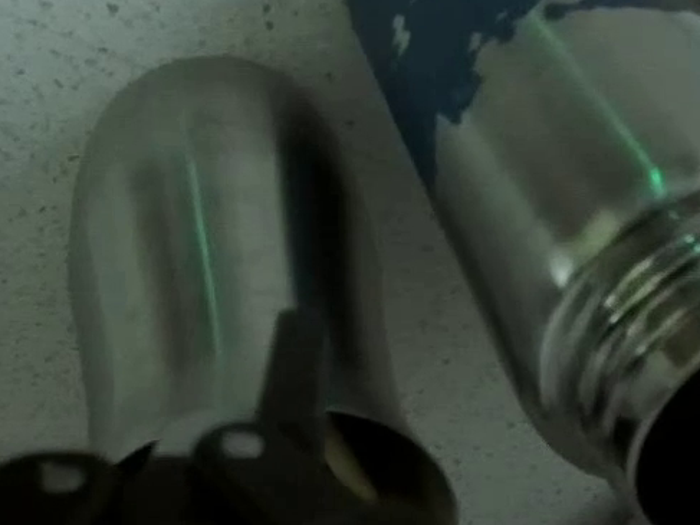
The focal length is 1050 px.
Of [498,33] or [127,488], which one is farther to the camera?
[498,33]

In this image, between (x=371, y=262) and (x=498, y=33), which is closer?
(x=498, y=33)

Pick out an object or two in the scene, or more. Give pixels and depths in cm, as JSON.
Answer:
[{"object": "upright silver bottle", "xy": [654, 144], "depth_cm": 16.8}, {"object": "waisted steel cup", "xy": [178, 259], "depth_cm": 24.4}]

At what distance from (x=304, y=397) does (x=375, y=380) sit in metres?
0.090

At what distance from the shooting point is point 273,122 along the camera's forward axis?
29.2 centimetres

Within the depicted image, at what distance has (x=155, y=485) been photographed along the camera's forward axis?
0.120 meters

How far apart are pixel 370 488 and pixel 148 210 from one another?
8.8 cm

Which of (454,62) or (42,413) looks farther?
(42,413)

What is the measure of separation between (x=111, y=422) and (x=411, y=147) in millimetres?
89

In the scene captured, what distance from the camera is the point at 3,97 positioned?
316mm

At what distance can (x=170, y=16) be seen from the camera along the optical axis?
1.019ft

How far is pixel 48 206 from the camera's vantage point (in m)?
0.340

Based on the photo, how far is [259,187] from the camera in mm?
264

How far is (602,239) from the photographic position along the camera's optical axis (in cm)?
16.3

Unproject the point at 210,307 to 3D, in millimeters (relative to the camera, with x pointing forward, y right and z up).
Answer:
(228, -30, -10)

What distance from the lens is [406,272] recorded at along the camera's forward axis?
379 mm

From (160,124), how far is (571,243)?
153 mm

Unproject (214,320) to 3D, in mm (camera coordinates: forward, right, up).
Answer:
(224, -29, -12)
